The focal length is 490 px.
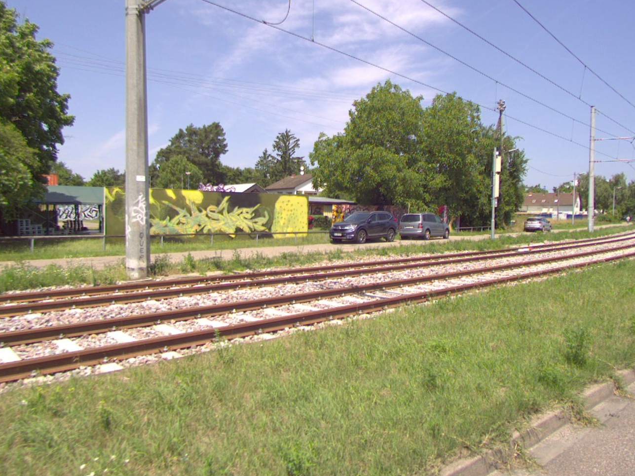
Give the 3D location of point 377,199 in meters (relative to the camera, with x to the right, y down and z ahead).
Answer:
(6.03, -3.75, 49.81)

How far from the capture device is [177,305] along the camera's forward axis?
8078mm

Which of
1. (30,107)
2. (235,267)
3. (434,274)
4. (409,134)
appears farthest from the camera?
(409,134)

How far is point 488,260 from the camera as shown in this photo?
16.8 m

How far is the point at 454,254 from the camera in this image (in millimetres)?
19051

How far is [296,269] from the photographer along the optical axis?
13103 mm

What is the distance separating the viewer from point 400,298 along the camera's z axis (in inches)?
327

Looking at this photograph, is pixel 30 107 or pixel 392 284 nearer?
pixel 392 284

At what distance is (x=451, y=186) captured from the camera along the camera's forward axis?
43.4 m

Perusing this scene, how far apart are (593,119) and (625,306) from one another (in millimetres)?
38794

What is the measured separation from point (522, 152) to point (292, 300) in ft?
143

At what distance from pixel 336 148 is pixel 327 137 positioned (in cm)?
160

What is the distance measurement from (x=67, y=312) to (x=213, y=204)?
23347 millimetres

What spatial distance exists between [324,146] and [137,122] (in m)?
38.7

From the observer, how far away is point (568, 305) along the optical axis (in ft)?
23.8

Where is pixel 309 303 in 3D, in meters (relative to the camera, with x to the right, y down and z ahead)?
(-0.15, 1.12, 8.73)

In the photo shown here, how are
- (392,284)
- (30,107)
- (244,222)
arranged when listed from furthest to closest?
(244,222) → (30,107) → (392,284)

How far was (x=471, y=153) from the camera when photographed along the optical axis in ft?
140

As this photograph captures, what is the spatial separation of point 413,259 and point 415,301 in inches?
342

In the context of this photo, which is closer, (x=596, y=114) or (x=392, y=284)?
(x=392, y=284)

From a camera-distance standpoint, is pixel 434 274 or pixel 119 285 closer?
pixel 119 285

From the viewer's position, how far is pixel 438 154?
141ft

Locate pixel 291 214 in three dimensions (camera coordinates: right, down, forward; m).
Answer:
(-1.87, -1.63, 34.96)
